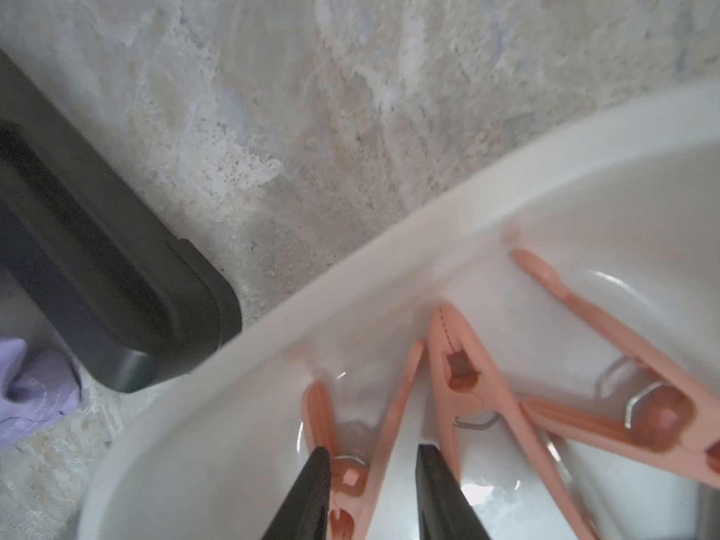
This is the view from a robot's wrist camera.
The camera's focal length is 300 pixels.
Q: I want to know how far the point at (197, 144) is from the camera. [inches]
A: about 5.1 in
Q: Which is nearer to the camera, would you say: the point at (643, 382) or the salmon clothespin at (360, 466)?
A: the point at (643, 382)
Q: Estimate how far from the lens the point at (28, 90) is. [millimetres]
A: about 150 mm
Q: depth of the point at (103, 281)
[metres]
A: about 0.102 m
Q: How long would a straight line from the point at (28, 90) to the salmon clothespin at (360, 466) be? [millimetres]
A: about 213 mm
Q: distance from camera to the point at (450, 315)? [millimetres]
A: about 92 mm
